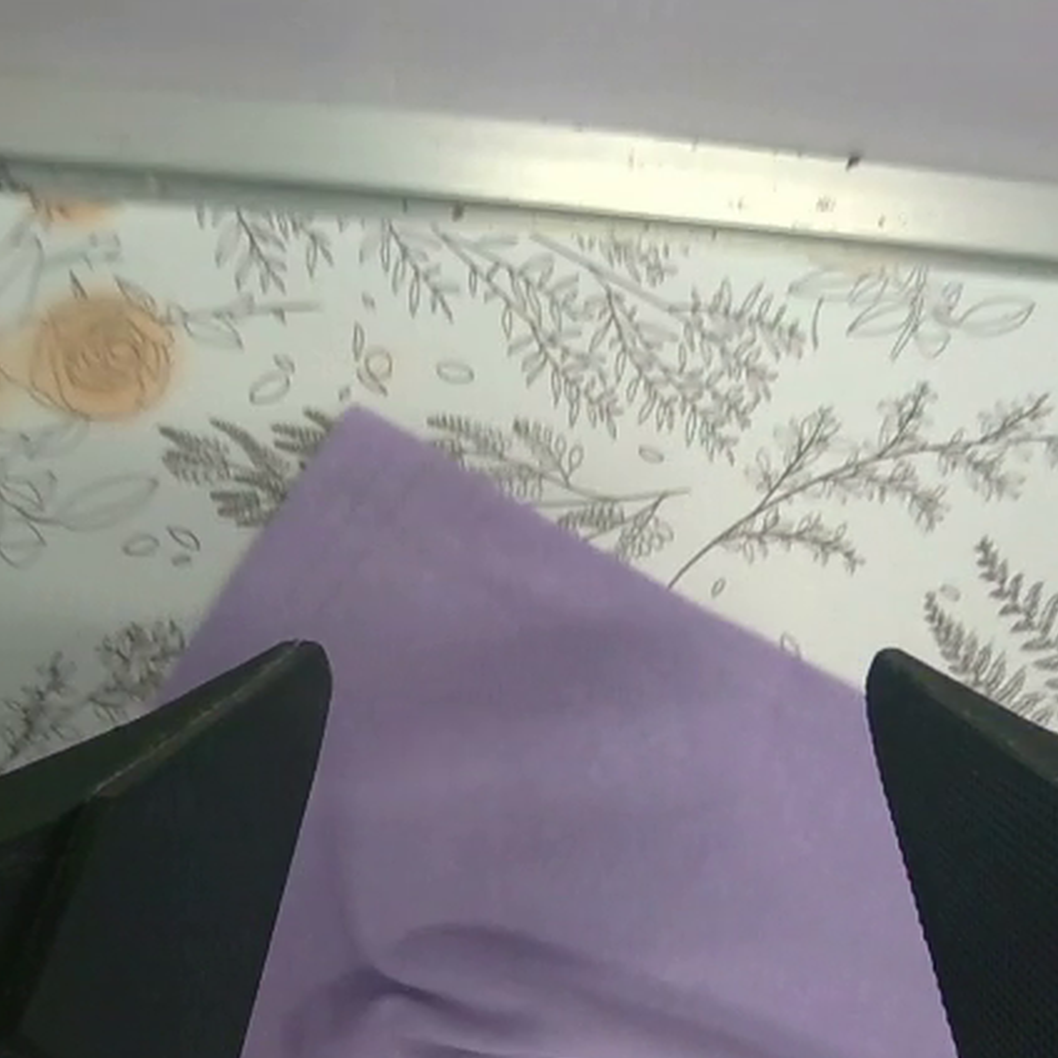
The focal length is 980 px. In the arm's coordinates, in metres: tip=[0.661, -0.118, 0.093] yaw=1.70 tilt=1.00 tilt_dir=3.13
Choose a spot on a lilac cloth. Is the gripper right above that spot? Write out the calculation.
Lilac cloth: pixel (600, 902)
Spot straight below the gripper: (530, 665)
Gap right in the image: about 0.016 m
Gap up in the image: about -0.052 m
Image right, in the arm's axes = (cos(yaw), sin(yaw)) = (cos(1.70), sin(1.70)) = (-0.129, 0.992)
Image up, in the arm's axes = (-sin(yaw), cos(yaw)) = (-0.992, -0.129)
Move = gap right * image right + gap up * image up = 0.016 * (-0.129, 0.992) + (-0.052) * (-0.992, -0.129) = (0.050, 0.023) m
Goal = tip + move = (0.661, -0.118) + (0.050, 0.023) = (0.711, -0.095) m
Distance to move = sqrt(0.050^2 + 0.023^2) = 0.055 m
Lined up (within 0.02 m)? 0.055 >= 0.02, so no
